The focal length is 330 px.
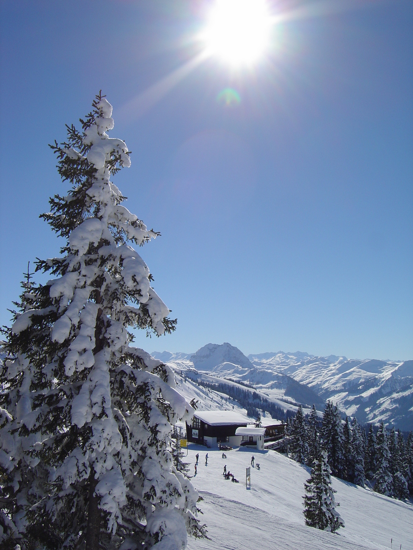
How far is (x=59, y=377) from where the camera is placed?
7578 mm

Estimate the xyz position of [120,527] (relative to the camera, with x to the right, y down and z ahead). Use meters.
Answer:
(-1.98, 5.83, 7.56)

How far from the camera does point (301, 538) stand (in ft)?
46.6

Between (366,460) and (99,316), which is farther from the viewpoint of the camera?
(366,460)

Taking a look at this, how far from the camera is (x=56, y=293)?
22.6 ft

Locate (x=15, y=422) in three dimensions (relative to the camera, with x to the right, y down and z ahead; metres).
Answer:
(-5.81, 4.50, 9.99)

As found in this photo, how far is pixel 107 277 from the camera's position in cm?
800

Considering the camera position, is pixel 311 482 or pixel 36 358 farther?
pixel 311 482

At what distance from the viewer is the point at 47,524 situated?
22.2 feet

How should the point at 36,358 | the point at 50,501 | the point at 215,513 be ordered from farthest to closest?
1. the point at 215,513
2. the point at 36,358
3. the point at 50,501

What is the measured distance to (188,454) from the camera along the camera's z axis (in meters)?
44.2

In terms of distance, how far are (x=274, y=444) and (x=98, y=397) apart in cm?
6646

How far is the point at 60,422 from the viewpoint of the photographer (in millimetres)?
6988

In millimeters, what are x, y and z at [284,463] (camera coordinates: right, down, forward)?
(11443, 27550, 47938)

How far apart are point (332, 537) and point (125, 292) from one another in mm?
15526

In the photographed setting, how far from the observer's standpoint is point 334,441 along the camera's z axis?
58281 mm

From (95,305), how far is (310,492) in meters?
31.9

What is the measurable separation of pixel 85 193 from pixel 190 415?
6.01 m

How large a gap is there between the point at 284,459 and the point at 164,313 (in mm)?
51795

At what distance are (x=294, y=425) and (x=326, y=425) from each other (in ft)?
32.7

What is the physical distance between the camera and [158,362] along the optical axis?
808cm

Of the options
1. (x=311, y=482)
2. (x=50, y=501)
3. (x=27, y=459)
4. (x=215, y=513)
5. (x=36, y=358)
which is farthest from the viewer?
(x=311, y=482)
